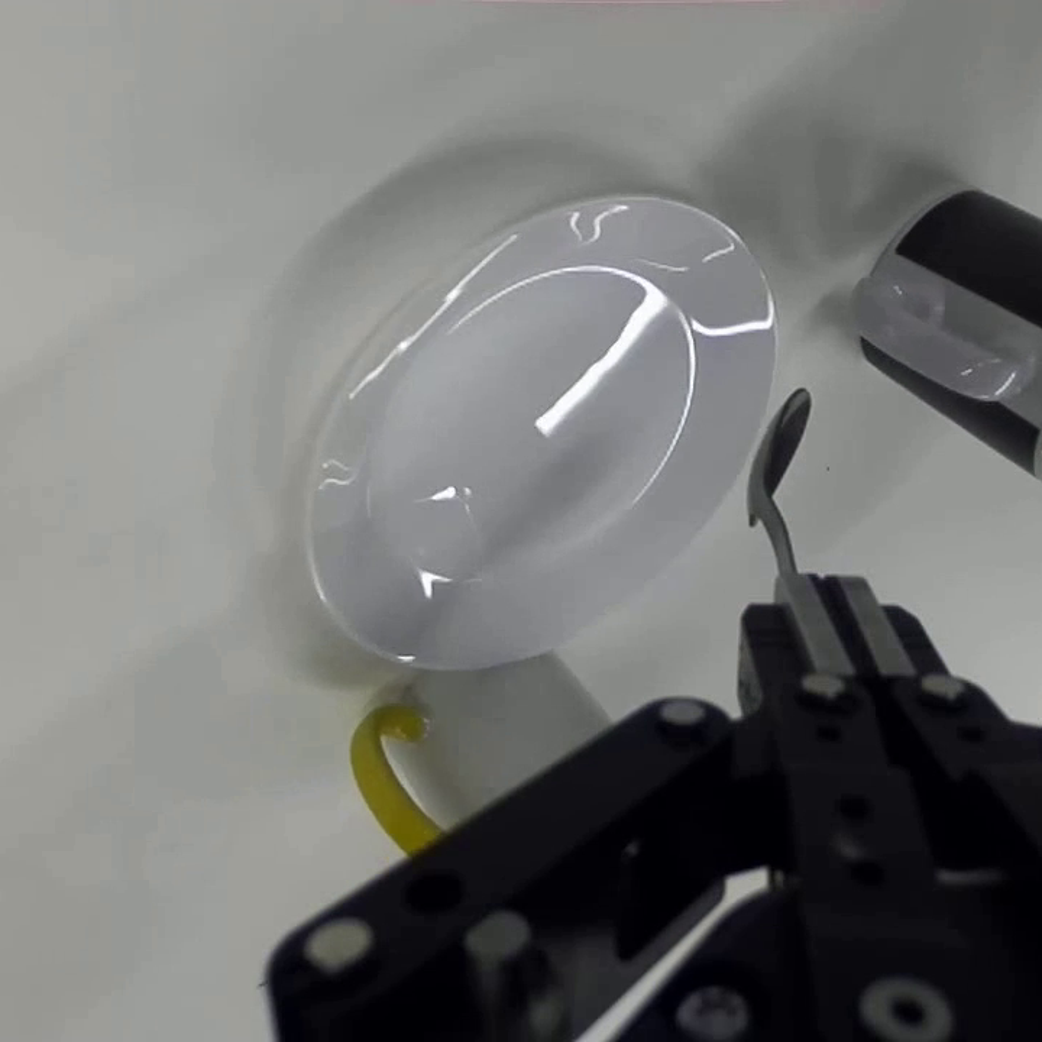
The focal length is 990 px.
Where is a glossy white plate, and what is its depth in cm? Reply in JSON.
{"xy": [530, 433], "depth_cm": 34.6}
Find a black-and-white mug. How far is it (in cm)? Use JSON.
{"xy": [1028, 281], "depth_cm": 37.4}
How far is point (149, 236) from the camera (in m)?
0.237
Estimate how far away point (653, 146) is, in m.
0.310
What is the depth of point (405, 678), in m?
0.390
